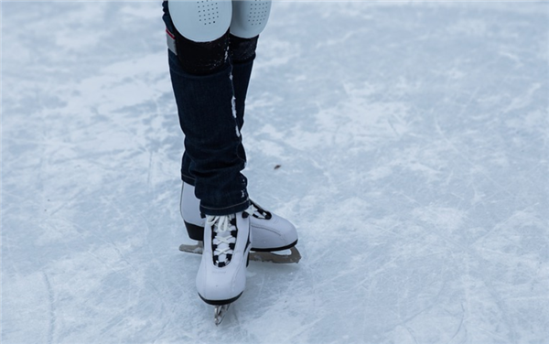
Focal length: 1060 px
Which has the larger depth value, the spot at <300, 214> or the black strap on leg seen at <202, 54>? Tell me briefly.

That would be the spot at <300, 214>.

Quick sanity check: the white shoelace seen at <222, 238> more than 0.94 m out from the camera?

Yes

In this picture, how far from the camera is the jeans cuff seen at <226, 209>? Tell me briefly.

That's 2.26 m.

